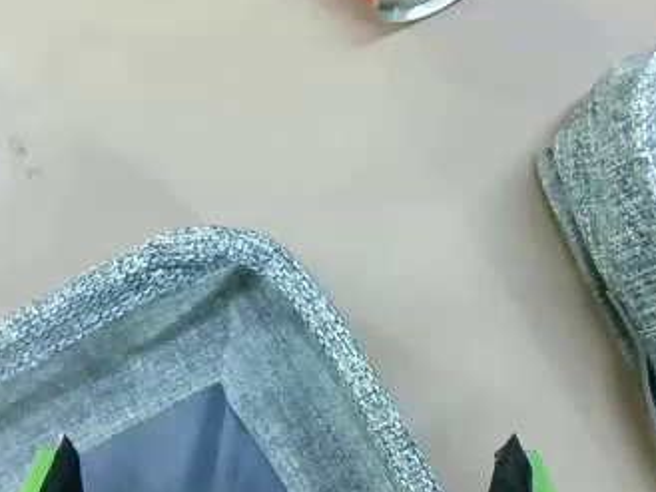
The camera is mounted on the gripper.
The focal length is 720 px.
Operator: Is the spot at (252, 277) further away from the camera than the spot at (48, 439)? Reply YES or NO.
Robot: NO
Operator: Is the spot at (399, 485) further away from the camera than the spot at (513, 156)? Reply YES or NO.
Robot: NO
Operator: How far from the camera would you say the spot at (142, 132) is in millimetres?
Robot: about 250 millimetres
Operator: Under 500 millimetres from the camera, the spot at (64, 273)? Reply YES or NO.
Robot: YES
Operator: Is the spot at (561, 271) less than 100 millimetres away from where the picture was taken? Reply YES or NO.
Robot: NO
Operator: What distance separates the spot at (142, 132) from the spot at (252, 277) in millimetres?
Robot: about 108 millimetres
